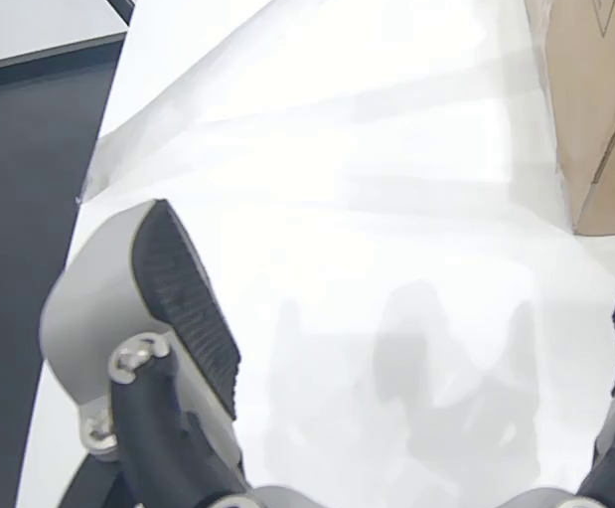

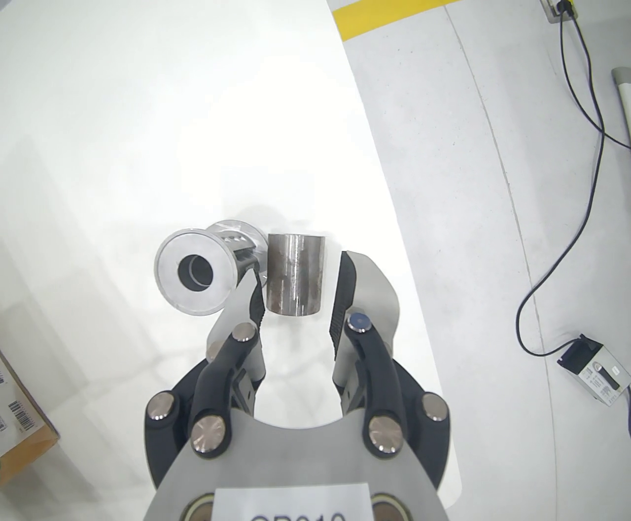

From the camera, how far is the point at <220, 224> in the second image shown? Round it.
7 inches
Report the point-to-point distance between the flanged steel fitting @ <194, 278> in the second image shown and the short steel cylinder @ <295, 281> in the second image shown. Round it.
2 inches
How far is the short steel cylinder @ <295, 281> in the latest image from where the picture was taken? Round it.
6 inches
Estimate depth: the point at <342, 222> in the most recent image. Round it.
7 inches
